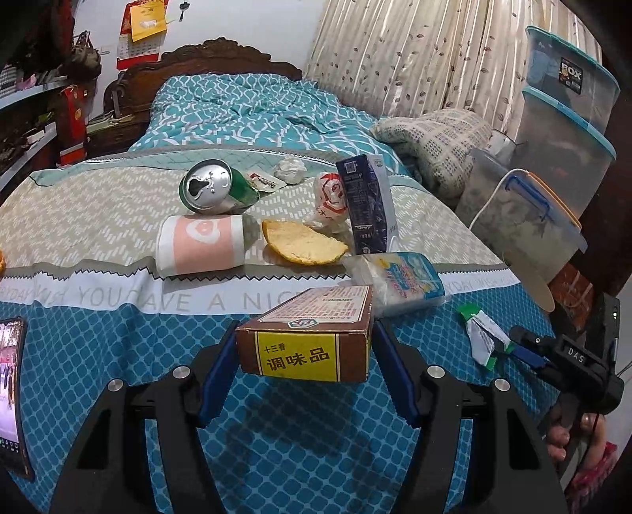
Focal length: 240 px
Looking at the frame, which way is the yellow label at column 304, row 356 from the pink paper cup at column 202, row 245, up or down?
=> Down
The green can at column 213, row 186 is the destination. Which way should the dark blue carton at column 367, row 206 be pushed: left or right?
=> Left
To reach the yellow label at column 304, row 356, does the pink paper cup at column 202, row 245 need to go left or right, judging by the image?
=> Right
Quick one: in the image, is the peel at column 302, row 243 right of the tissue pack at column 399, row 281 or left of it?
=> Left
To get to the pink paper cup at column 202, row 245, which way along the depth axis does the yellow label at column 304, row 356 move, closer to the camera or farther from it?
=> Farther
